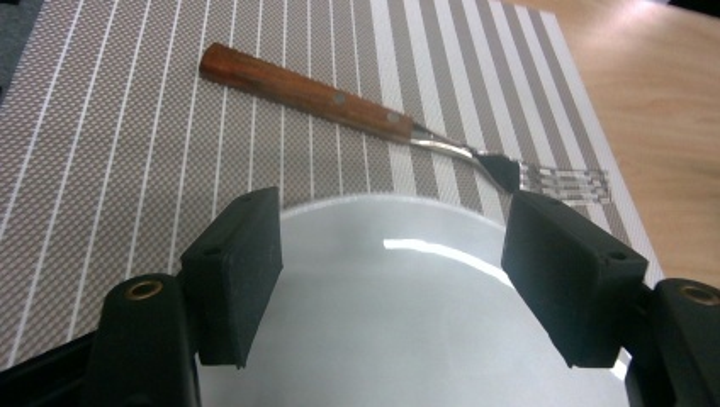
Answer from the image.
Operator: I'm curious how long the brown wooden handle at pixel x=231, y=68 is. Round it.
Robot: In real life, the brown wooden handle at pixel x=231, y=68 is about 10 centimeters long.
Operator: Please tell me the depth of the brown wooden handle at pixel x=231, y=68 as seen from the camera. Round it.
Robot: The brown wooden handle at pixel x=231, y=68 has a depth from the camera of 17 centimeters.
Operator: How far away does the white plate at pixel x=401, y=326 sit from the point where this was shot? Round it.
Robot: The white plate at pixel x=401, y=326 has a depth from the camera of 14 centimeters.
